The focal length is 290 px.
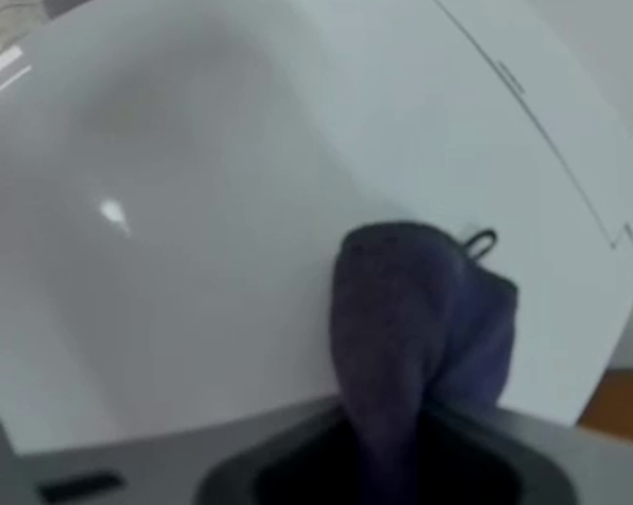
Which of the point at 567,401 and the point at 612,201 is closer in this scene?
the point at 567,401

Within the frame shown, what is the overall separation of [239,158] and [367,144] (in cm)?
6.4

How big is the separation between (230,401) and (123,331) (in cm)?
5.0

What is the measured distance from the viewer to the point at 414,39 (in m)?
0.17

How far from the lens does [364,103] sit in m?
0.15

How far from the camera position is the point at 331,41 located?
0.16 m

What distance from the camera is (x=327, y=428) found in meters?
0.08

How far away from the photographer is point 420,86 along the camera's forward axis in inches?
6.36

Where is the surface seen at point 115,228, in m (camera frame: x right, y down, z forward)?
(-0.085, -0.010, 0.118)

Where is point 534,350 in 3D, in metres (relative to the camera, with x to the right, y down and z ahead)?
(0.122, 0.058, 0.132)

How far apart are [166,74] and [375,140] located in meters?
0.11

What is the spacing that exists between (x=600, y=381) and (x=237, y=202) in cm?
76.8

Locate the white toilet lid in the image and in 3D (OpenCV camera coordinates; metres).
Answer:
(169, 171), at (-0.065, -0.035, 0.126)

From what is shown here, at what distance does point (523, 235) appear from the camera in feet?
0.49

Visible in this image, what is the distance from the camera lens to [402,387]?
3.59 inches

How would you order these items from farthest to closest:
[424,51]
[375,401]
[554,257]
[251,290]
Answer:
[424,51] > [554,257] > [251,290] > [375,401]

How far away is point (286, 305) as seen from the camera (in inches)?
4.81

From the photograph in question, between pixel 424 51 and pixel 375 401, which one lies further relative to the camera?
pixel 424 51

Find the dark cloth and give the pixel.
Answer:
(418, 315)
